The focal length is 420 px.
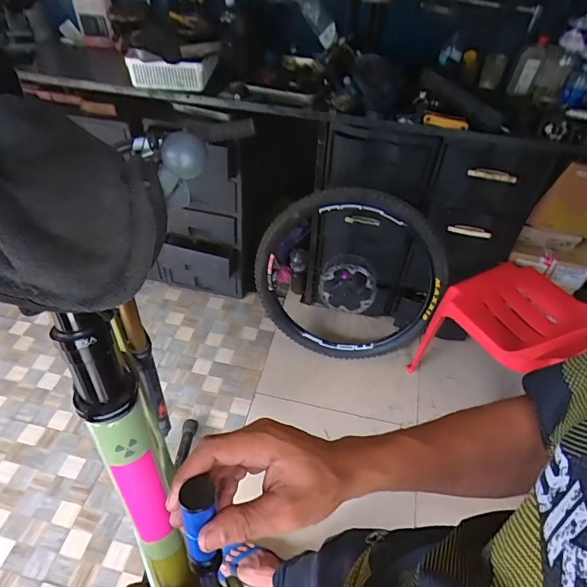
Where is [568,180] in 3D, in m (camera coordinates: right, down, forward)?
(0.820, -0.338, 1.262)

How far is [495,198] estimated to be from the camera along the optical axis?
4.284 feet

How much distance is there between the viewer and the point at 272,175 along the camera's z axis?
155.7 centimetres

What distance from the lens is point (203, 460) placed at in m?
0.302

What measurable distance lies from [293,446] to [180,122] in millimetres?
1397

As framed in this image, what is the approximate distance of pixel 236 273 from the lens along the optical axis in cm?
178.3

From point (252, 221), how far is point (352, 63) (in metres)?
0.743

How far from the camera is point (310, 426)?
1.451 meters

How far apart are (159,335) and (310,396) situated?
0.661 meters

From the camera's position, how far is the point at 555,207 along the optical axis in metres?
1.339

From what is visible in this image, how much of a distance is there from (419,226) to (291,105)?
0.548 metres

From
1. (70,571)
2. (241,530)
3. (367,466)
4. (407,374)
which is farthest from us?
(407,374)

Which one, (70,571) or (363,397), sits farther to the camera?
(363,397)

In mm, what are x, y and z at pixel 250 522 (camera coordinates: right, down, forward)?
(-30, 160, 296)

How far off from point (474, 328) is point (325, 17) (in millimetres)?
1097

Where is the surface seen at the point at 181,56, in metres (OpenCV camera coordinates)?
(-0.313, -0.662, 1.182)

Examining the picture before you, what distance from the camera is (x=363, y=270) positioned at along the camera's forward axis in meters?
1.420

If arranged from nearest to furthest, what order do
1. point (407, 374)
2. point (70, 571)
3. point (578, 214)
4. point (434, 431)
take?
point (434, 431) → point (70, 571) → point (578, 214) → point (407, 374)

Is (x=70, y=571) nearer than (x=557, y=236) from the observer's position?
Yes

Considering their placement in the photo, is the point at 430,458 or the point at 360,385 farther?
the point at 360,385

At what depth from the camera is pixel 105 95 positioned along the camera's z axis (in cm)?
137.5

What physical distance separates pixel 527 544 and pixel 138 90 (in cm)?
148.1

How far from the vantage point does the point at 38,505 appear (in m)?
1.259
